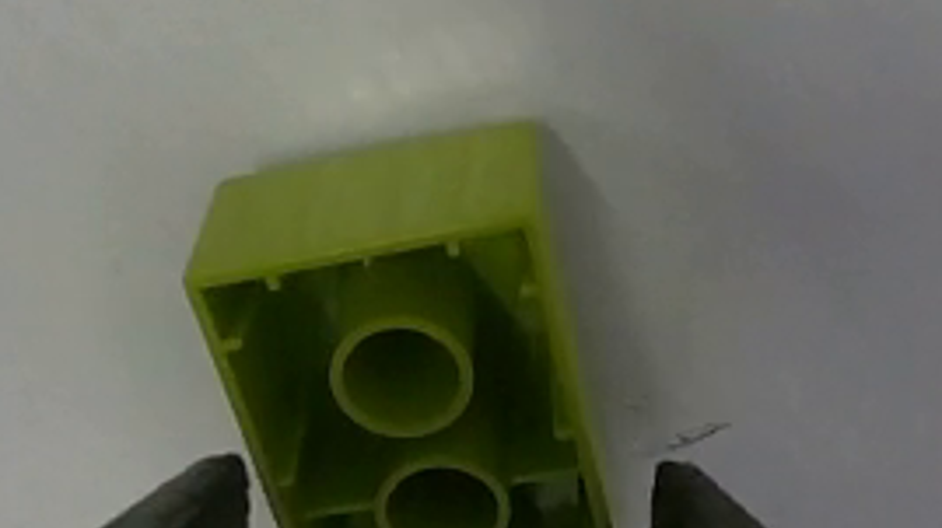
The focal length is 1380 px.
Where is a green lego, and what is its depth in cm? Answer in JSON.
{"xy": [376, 288], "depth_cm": 12.6}
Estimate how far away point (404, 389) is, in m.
0.132
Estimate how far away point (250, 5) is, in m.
0.130
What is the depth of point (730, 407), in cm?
15.5
